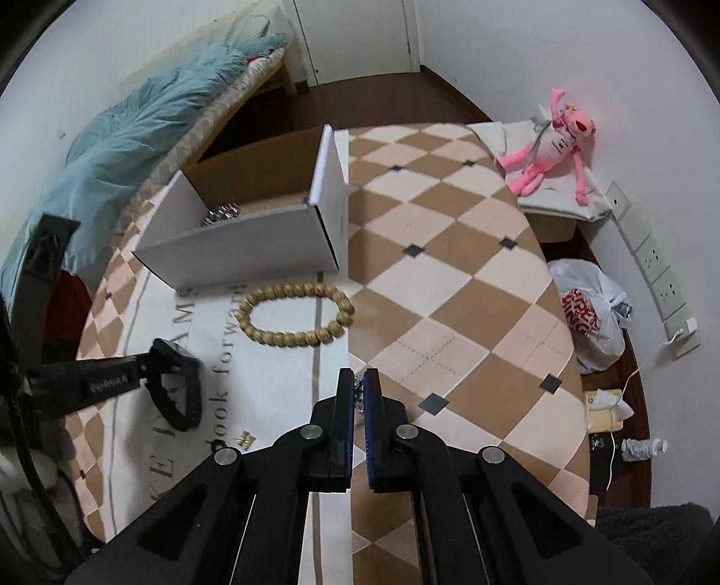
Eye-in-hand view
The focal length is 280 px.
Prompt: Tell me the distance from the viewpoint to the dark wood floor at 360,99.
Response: 1.431 m.

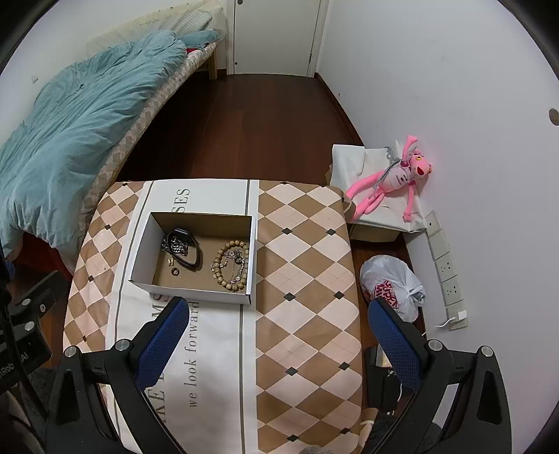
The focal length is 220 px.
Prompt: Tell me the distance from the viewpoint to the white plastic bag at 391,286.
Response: 0.649 m.

